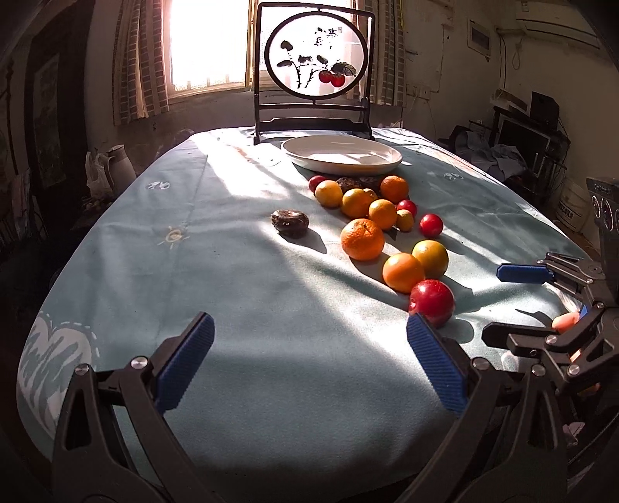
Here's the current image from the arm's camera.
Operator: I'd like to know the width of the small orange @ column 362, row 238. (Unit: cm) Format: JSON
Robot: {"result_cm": 4.4}
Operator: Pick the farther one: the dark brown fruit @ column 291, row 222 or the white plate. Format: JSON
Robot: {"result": "white plate"}
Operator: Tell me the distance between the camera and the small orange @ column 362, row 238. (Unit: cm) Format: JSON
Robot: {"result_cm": 22.3}
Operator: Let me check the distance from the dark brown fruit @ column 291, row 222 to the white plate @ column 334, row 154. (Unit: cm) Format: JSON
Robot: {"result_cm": 32.0}
